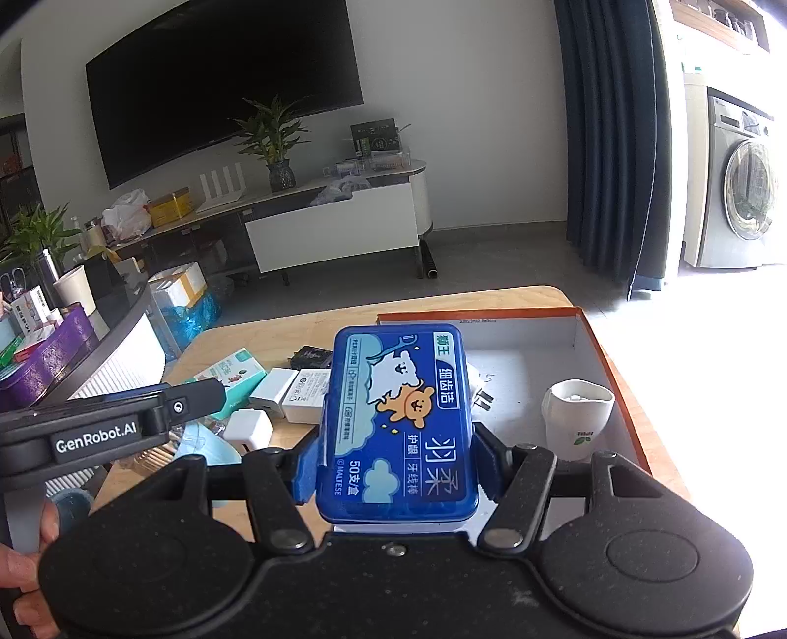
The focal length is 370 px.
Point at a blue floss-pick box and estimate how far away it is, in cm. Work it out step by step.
Location: (398, 422)
Edges: (321, 426), (471, 420)
Apparent size = √((471 - 321)² + (426 - 420)²) = 150 px
Real size ≈ 5.0 cm
Depth = focal length · real size / apparent size = 370 · 5.0 / 150 = 12.3 cm
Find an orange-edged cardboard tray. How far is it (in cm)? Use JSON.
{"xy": [585, 338], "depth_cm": 33.6}
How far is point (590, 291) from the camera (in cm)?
119.9
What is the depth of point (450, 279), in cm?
140.0
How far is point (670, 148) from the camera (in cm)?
80.5
